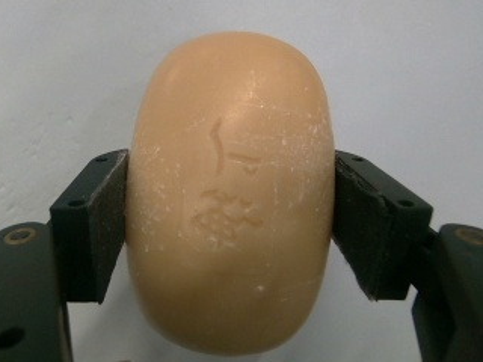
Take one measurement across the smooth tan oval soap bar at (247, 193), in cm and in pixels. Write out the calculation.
Physical size ≈ 5.7 cm
Opposite edges: (127, 190), (332, 196)
Size in pixels = sqrt((332 - 127)^2 + (196 - 190)^2) = 205 px
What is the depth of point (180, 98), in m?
0.088
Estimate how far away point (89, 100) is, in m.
0.133
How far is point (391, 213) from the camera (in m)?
0.073
